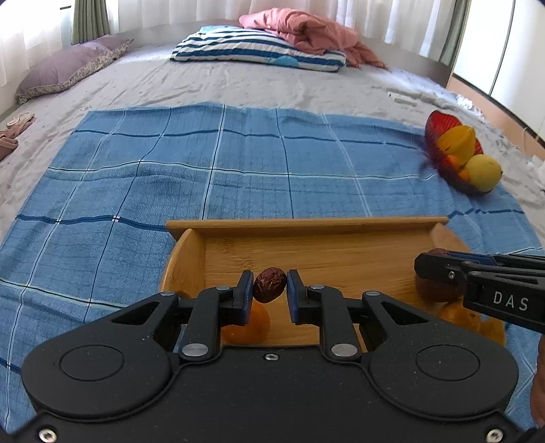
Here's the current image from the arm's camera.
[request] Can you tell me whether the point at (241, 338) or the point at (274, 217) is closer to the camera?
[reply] The point at (241, 338) is nearer the lens.
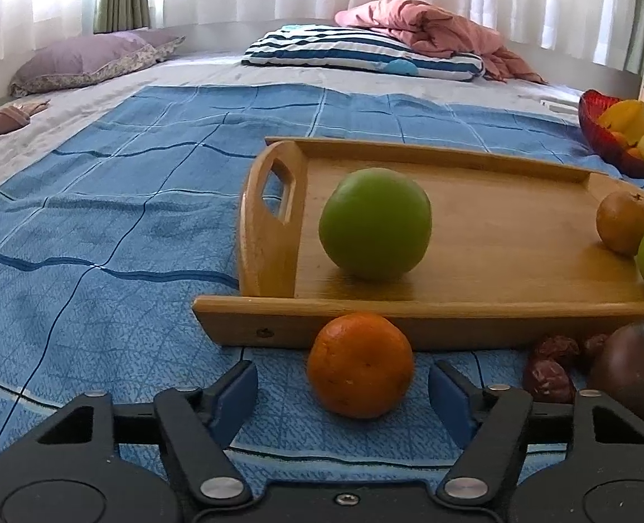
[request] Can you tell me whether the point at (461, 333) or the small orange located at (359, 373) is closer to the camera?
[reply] The small orange located at (359, 373) is nearer the lens.
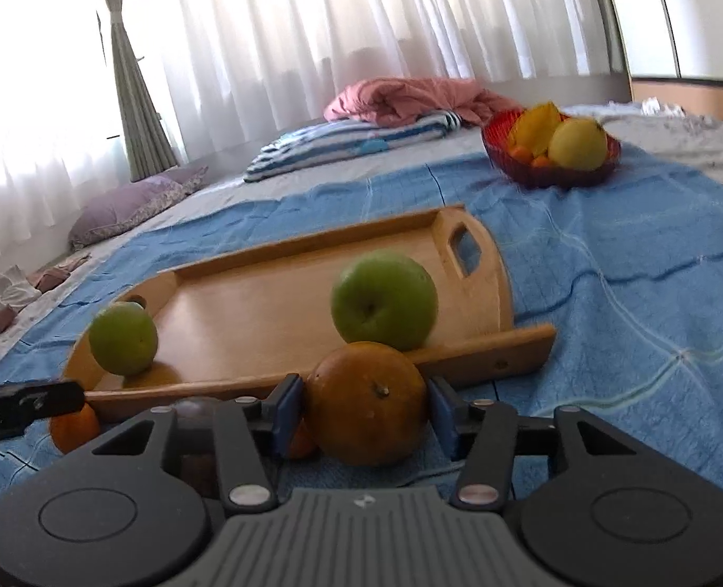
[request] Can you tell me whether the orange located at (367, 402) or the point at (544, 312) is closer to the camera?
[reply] The orange located at (367, 402) is nearer the lens.
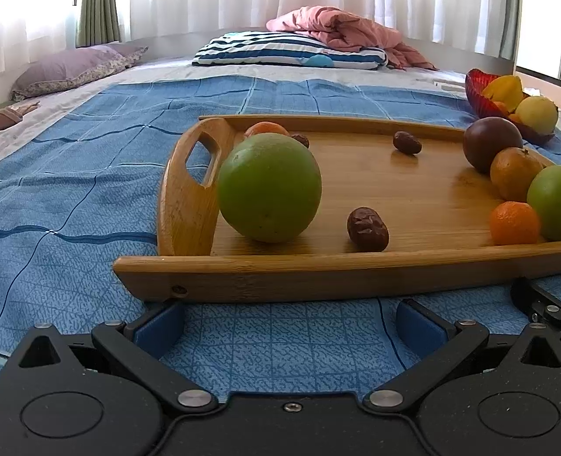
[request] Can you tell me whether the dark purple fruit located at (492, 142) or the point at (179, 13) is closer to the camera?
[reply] The dark purple fruit located at (492, 142) is nearer the lens.
